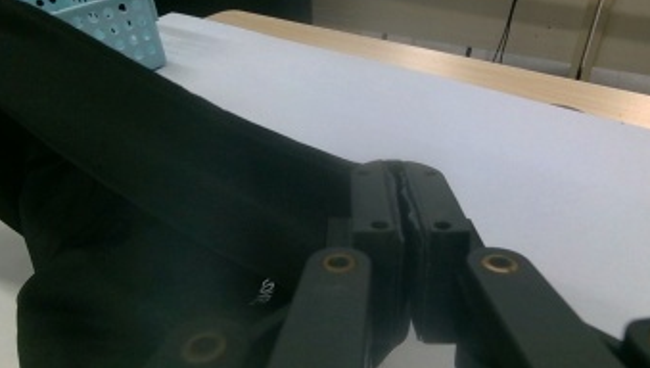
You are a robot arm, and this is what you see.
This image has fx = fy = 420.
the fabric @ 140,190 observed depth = 17.5 centimeters
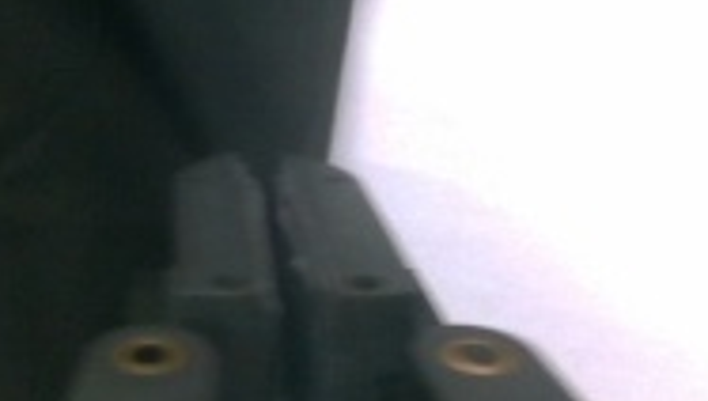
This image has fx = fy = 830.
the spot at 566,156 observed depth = 14.3 centimeters
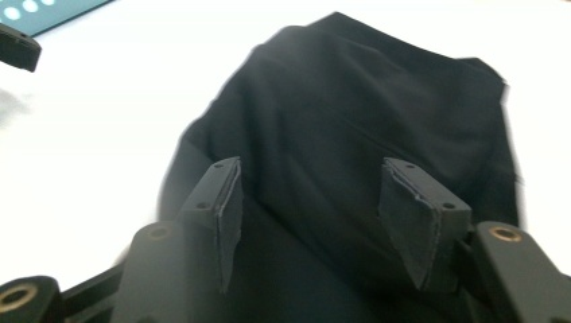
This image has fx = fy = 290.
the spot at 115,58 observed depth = 24.3 centimeters
